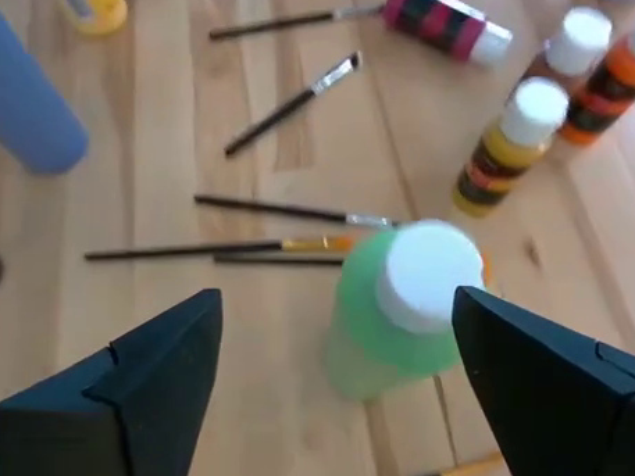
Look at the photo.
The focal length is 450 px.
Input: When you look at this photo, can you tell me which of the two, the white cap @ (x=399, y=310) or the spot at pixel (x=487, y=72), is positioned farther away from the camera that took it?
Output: spot at pixel (x=487, y=72)
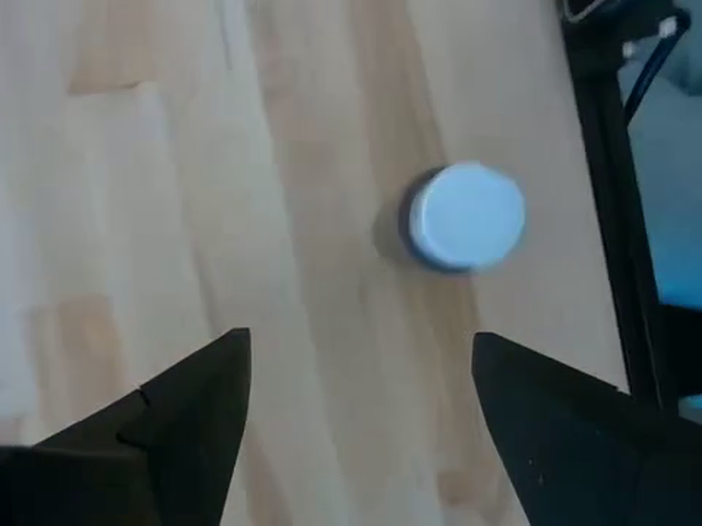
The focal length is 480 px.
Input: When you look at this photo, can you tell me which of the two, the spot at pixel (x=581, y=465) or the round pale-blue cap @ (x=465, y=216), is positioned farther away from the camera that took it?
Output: round pale-blue cap @ (x=465, y=216)
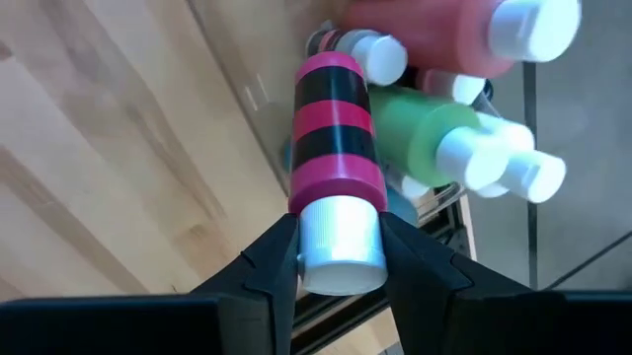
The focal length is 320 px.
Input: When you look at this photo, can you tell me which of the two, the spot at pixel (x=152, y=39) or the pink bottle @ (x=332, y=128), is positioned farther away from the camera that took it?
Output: spot at pixel (x=152, y=39)
